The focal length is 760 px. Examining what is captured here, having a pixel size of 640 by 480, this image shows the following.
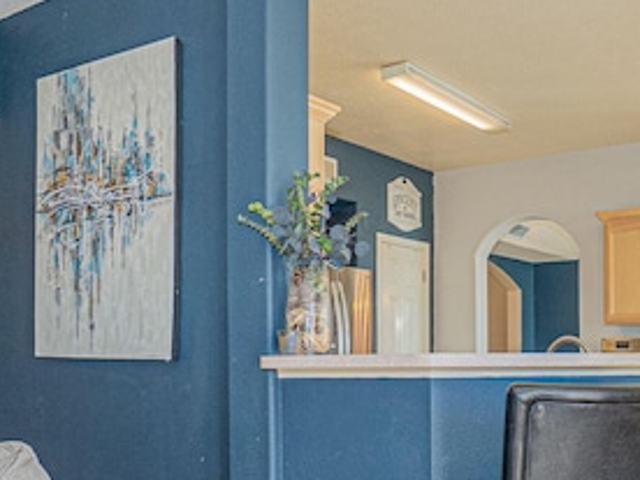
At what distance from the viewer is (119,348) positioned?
3.12 metres

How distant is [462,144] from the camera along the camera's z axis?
5.92 metres

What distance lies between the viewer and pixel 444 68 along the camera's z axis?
4343 mm

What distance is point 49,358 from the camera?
11.4 ft

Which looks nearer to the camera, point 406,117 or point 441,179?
point 406,117

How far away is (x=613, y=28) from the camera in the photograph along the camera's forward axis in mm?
3664

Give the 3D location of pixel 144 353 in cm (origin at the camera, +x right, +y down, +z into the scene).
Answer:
(-64, 44, 302)

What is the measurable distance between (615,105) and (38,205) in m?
3.39

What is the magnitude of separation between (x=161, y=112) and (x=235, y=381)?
1.09 m

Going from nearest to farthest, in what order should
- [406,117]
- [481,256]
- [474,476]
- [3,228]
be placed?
[474,476]
[3,228]
[406,117]
[481,256]

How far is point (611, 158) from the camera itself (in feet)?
19.0

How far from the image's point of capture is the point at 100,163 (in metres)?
3.31

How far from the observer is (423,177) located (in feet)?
22.0

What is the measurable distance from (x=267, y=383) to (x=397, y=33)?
2.13m

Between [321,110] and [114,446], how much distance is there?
1.78 m

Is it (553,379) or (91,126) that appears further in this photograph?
(91,126)

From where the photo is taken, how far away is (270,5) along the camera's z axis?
269 centimetres

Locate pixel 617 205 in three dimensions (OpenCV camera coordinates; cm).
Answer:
(232, -28, 569)

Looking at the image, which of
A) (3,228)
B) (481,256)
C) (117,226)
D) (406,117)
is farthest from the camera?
(481,256)

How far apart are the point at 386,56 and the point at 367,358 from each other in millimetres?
2421

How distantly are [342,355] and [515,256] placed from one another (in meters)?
8.07

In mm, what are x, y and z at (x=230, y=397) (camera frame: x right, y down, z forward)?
(-291, 539, 2635)

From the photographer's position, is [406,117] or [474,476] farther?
[406,117]
